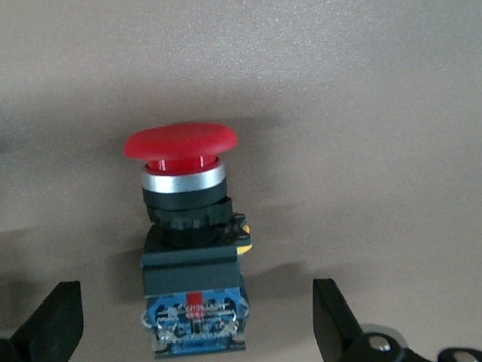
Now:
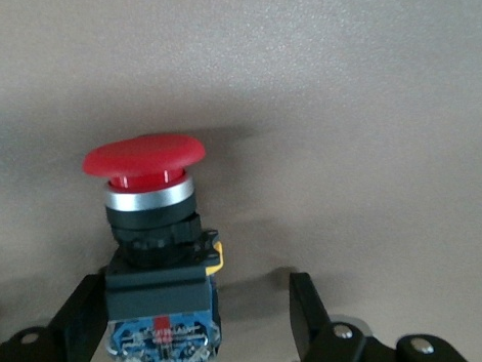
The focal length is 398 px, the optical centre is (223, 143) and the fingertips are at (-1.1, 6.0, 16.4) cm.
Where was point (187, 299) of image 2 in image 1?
[219, 276]
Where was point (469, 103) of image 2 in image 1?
out of view
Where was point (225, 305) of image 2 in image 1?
[249, 286]
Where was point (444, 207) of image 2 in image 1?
[457, 197]
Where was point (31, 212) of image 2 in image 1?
[66, 195]
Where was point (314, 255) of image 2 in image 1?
[334, 240]
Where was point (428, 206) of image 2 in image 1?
[441, 195]
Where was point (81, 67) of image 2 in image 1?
[117, 57]
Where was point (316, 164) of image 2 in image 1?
[338, 154]
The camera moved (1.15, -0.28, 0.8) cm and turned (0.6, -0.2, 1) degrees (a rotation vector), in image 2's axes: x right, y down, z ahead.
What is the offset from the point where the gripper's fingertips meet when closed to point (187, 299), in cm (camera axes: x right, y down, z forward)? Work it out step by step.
Match in image 1: (219, 276)
Lens distortion: small
Without the rotation = (219, 276) rotated by (-0.6, 0.2, -1) degrees = (223, 281)
Shift in x = 223 − 187 = 36 px
Pixels from centre = 223 − 223 = 0 px
Depth = (focal length × move right − pixels from centre × move ahead) / shift = (398 × 1.15 − 0 × 0.8) / 36 = (457.7 − 0) / 36 = 457.7 / 36 = 12.7 cm
Right of the camera = (x − centre x) × depth / focal length = (187 − 223) × 12.7 / 398 = -1.1 cm
Down from the camera = (y − centre y) × depth / focal length = (299 − 143) × 12.7 / 398 = 5.0 cm
From the fingertips = (right, down, depth) − fingertips = (-1.1, 5.0, 12.7) − (-1.1, 6.0, 16.4) = (0.0, -1.0, -3.7) cm
Between the fingers? maybe
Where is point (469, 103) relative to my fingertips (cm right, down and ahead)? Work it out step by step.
Match in image 1: out of view, so can't triangulate
Depth by eye ≈ 15.4 cm
Right of the camera = (x − centre x) × depth / focal length = (469 − 223) × 15.4 / 398 = 9.5 cm
Down from the camera = (y − centre y) × depth / focal length = (103 − 143) × 15.4 / 398 = -1.5 cm
From the fingertips = (right, down, depth) − fingertips = (9.5, -1.5, 15.4) − (-1.1, 6.0, 16.4) = (10.6, -7.5, -1.0) cm
Between the fingers? no
